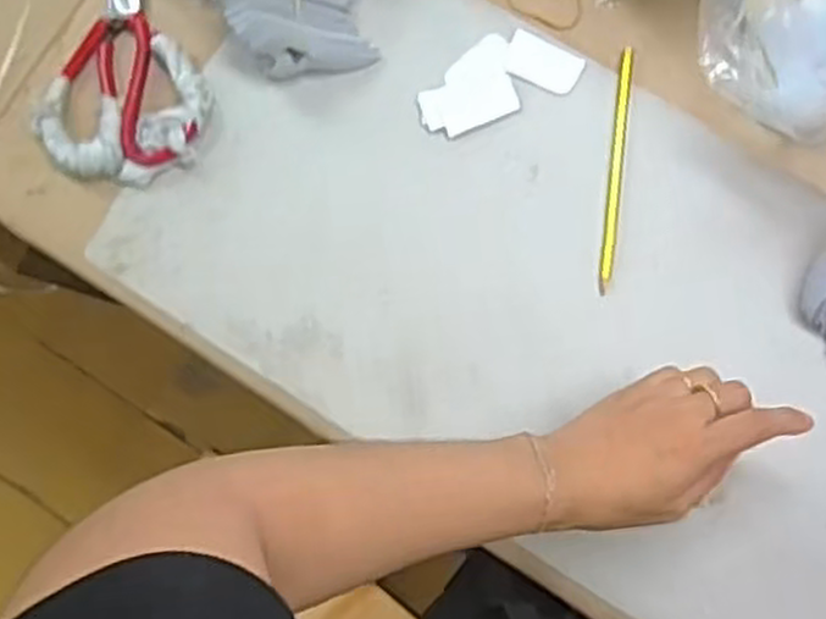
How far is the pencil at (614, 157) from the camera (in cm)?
62.6
